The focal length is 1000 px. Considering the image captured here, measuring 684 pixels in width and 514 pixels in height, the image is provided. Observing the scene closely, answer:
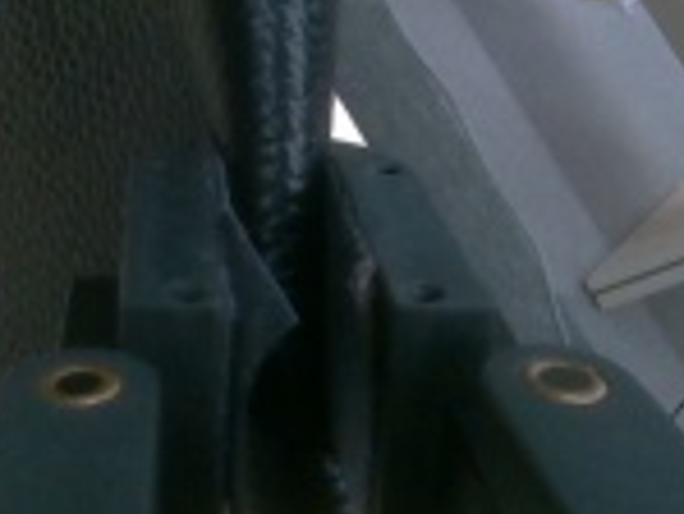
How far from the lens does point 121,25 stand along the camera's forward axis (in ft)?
0.358

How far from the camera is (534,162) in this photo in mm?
1751

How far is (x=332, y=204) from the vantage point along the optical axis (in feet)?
0.304

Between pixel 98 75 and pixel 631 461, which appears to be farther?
pixel 98 75

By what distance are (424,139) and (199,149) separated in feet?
4.925

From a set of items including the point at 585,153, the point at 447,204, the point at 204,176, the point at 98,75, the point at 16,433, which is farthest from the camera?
the point at 585,153

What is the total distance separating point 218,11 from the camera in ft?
0.306

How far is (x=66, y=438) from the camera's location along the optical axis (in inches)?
2.49

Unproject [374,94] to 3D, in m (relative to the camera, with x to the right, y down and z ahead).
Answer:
(0.046, -0.250, 1.537)

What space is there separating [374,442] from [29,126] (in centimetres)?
7.6

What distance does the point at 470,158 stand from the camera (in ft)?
5.385

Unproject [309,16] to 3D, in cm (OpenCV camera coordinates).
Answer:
(-0.3, -2.3, 9.4)

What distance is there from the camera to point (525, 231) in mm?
1669

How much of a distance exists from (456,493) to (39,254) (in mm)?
76

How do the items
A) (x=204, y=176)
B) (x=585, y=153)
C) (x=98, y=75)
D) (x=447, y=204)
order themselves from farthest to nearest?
(x=585, y=153) → (x=447, y=204) → (x=98, y=75) → (x=204, y=176)

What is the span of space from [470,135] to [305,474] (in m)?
1.594

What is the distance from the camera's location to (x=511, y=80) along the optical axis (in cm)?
180.4

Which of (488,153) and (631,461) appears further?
(488,153)

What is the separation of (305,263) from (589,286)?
167.5 cm

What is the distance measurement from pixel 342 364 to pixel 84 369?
2.6cm

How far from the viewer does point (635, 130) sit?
2.020 meters

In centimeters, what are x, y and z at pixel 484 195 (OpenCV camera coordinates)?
(21.7, -10.1, 162.9)

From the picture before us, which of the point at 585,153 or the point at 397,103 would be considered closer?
the point at 397,103
